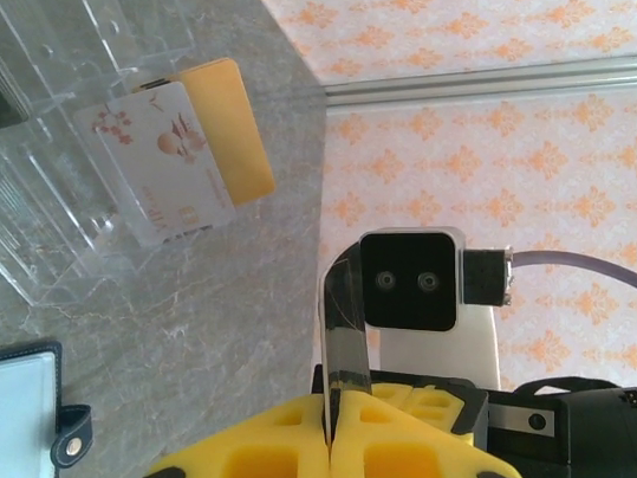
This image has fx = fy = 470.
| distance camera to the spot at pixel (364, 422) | 7.7 cm |
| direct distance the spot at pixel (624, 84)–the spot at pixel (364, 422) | 78.2 cm |
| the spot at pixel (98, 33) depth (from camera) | 30.8 cm |
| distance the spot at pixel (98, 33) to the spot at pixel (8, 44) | 7.0 cm |
